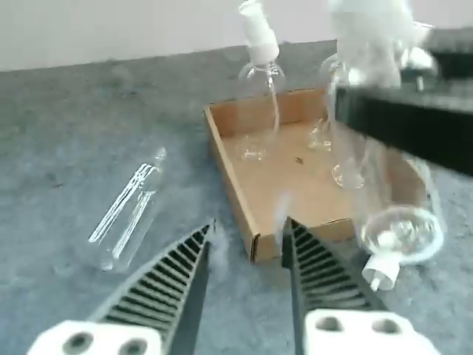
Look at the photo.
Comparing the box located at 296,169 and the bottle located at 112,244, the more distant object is the box.
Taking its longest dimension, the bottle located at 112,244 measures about 10cm.
